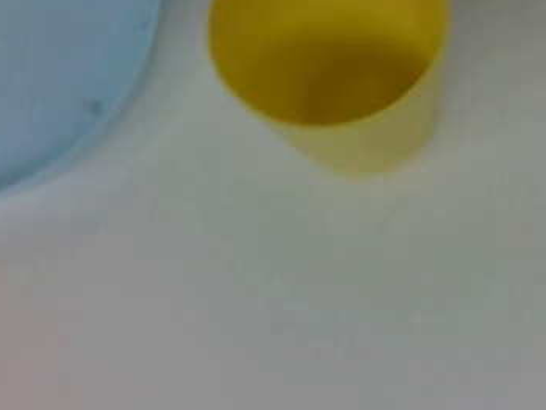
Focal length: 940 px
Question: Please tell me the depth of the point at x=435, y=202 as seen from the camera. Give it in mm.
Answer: That's 355 mm.

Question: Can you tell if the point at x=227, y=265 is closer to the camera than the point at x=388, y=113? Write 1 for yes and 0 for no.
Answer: 0

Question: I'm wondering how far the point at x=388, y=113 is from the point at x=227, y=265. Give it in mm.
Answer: Around 108 mm.

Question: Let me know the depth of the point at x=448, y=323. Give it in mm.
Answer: 343 mm, roughly.

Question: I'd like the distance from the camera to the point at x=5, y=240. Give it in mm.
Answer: 392 mm from the camera.

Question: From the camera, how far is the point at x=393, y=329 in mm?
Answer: I'd say 347 mm.

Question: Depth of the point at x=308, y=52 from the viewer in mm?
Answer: Somewhere near 362 mm.

